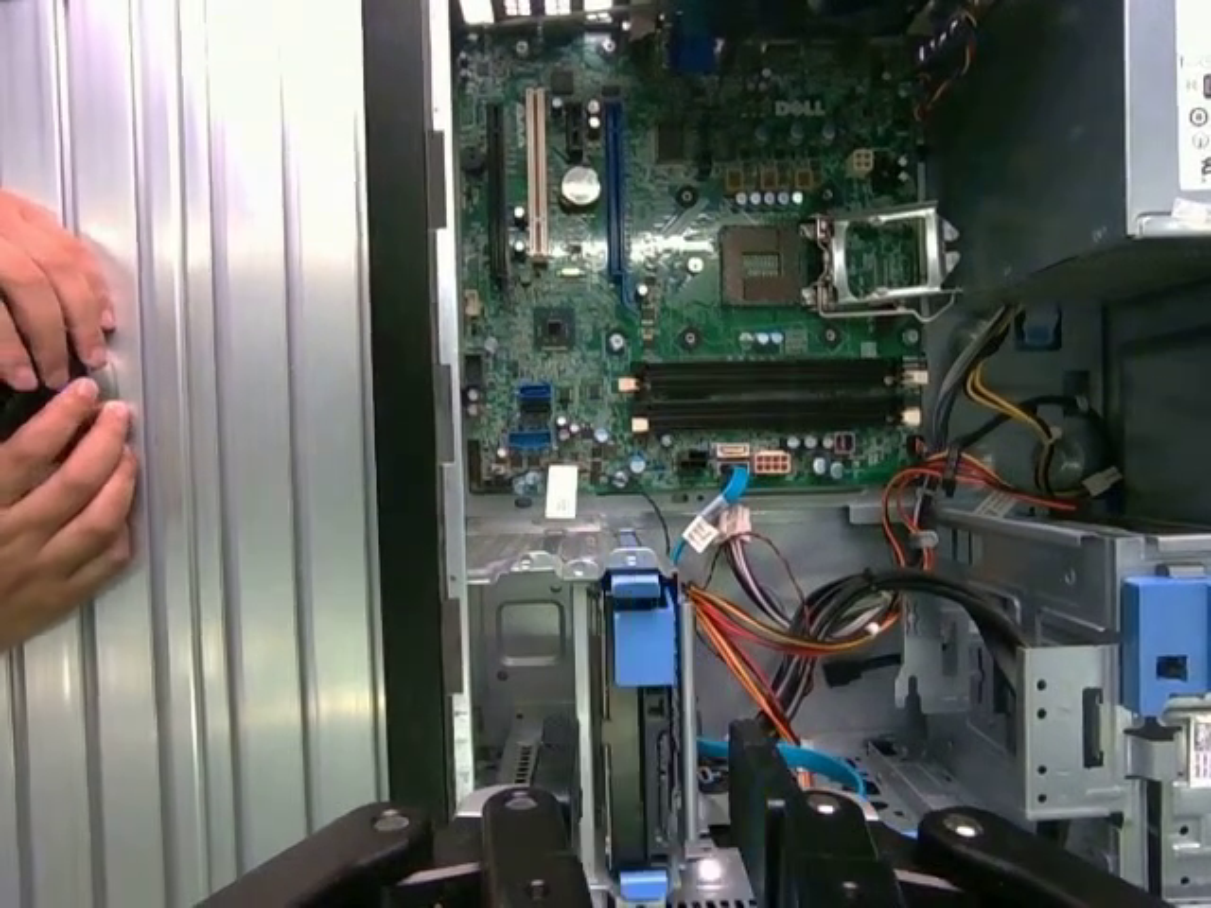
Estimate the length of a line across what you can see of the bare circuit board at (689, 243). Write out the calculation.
Physical size ≈ 21.8 cm
Opposite edges: (687, 73), (692, 488)
Size in pixels = sqrt((692 - 687)^2 + (488 - 73)^2) = 415 px
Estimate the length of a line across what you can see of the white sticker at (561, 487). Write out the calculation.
Physical size ≈ 2.5 cm
Opposite edges: (561, 466), (561, 519)
Size in pixels = 519 - 466 = 53 px
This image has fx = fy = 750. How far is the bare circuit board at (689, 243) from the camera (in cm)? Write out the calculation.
Depth = focal length * physical size / size in pixels = 750 * 21.8 / 415 = 39.4 cm
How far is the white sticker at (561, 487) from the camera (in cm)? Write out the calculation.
Depth = focal length * physical size / size in pixels = 750 * 2.5 / 53 = 35.4 cm
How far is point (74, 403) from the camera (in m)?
0.369
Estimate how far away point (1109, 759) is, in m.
0.259
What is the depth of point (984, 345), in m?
0.383
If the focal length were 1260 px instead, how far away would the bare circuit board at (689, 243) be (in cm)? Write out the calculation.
Depth = focal length * physical size / size in pixels = 1260 * 21.8 / 415 = 66.2 cm
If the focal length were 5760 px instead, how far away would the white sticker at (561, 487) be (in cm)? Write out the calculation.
Depth = focal length * physical size / size in pixels = 5760 * 2.5 / 53 = 271.7 cm
